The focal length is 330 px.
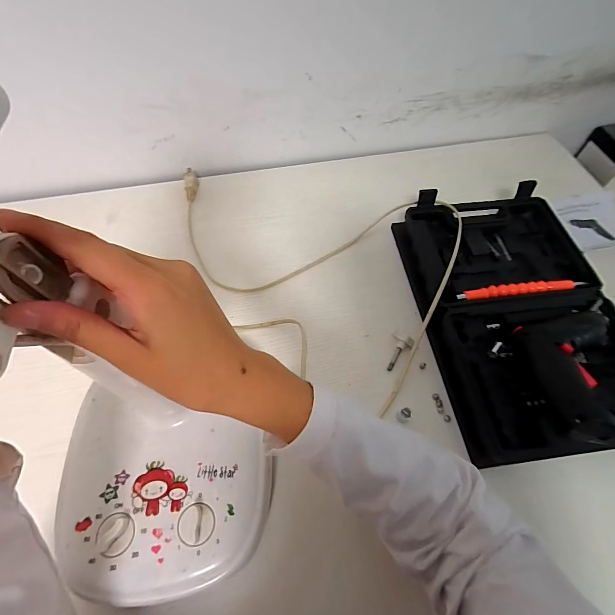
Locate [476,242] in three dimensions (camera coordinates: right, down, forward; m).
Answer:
(0.231, -0.089, 0.451)

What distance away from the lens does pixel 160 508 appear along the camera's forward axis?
0.927 ft

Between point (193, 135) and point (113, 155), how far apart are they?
122 millimetres

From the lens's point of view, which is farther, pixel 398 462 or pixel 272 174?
pixel 272 174

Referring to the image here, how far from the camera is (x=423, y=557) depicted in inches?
9.03

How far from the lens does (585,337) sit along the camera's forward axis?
13.95 inches

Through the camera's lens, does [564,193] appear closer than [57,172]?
No

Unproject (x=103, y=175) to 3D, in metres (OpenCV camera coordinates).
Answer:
(-0.315, -0.204, 0.510)

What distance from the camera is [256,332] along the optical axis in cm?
41.6

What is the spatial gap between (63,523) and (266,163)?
1.763 ft

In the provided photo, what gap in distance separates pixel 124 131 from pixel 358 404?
19.73 inches

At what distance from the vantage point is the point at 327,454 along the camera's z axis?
8.38 inches

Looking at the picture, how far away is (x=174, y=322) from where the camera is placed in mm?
167

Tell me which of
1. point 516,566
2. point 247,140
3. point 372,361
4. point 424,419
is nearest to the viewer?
point 516,566

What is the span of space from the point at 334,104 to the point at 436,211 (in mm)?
234

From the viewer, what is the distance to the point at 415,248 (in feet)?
1.493

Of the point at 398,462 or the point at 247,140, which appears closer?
the point at 398,462

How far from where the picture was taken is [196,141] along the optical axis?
1.701 feet

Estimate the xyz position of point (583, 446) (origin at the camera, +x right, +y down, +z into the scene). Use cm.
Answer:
(24.3, 12.2, 29.0)

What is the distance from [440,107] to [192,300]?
573mm

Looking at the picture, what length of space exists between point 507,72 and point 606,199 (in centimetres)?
27.0

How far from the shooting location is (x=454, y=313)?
15.26 inches

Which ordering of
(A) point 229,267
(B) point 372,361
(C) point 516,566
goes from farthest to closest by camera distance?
(A) point 229,267 > (B) point 372,361 > (C) point 516,566
